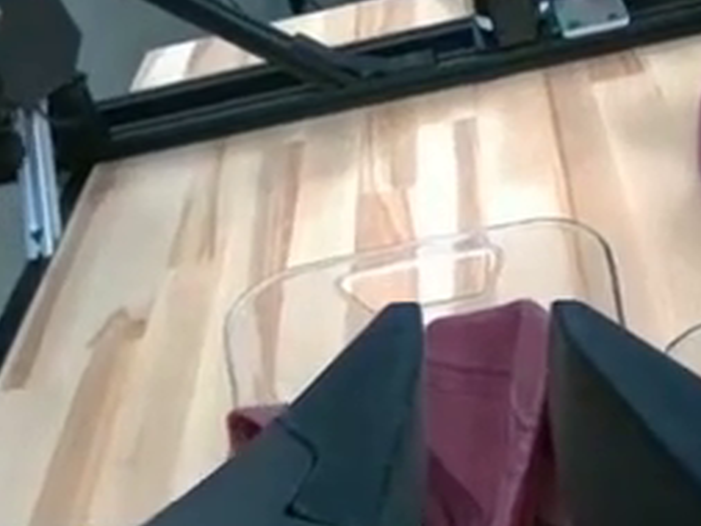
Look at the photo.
the spot at (181, 411) z distance from camera	53 cm
the spot at (289, 447) distance to camera	7 cm
viewer distance to the spot at (228, 225)	64 cm
lens-to-spot at (375, 15) distance	81 cm
the spot at (328, 289) distance to camera	56 cm
